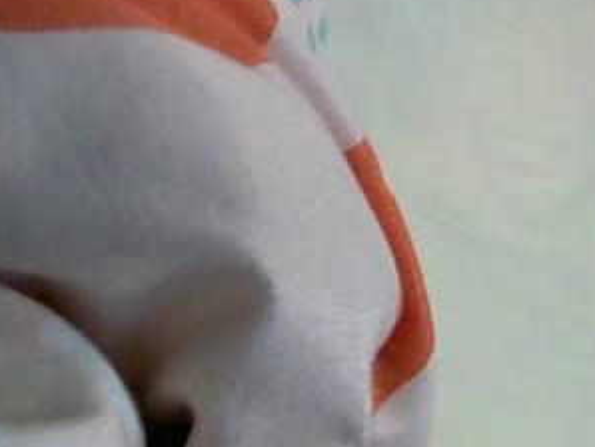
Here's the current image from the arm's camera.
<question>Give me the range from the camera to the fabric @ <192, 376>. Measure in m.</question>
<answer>Approximately 0.073 m</answer>
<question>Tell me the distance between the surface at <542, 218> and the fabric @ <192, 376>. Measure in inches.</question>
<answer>Approximately 25.8 in</answer>
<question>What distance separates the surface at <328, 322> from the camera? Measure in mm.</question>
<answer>Approximately 75 mm</answer>
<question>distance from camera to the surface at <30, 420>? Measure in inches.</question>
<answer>Approximately 2.5 in</answer>
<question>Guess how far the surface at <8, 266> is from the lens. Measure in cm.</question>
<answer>Approximately 6.9 cm</answer>
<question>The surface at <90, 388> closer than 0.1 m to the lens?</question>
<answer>Yes</answer>
